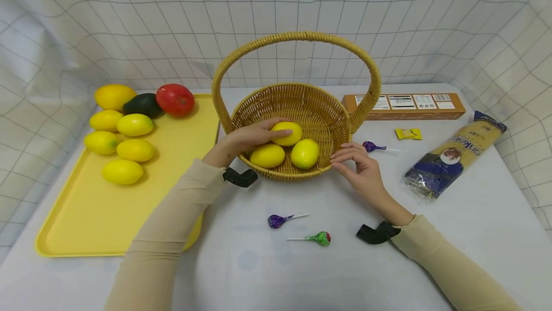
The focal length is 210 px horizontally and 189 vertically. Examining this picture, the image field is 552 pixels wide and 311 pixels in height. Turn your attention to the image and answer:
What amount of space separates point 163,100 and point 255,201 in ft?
1.090

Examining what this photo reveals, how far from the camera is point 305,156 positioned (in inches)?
16.28

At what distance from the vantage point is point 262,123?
1.302 feet

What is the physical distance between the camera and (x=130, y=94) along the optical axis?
50.5 cm

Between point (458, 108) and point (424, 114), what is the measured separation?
76 mm

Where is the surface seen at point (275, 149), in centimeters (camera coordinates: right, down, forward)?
(-2.0, -1.3, 41.9)

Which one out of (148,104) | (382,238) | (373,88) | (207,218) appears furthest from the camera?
(148,104)

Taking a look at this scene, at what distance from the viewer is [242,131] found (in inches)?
14.39

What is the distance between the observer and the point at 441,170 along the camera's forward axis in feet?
1.361

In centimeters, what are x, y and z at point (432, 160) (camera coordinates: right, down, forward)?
(30.4, 1.1, 42.6)

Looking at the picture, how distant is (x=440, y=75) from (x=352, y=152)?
45.2 centimetres

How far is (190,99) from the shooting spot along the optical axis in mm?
504

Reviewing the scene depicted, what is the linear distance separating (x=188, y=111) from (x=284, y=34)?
370 millimetres

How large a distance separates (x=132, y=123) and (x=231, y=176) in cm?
30.2

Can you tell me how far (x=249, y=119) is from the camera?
1.625ft

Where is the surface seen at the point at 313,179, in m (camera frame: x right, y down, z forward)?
(0.063, 0.056, 0.449)

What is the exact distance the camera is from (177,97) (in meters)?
0.481

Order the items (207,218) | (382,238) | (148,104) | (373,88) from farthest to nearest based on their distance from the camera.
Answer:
(148,104)
(207,218)
(382,238)
(373,88)

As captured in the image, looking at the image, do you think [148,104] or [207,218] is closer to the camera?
[207,218]

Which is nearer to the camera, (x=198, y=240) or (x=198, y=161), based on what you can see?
(x=198, y=161)

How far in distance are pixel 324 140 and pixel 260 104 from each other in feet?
0.592

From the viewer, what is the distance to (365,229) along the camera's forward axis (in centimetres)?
37.1
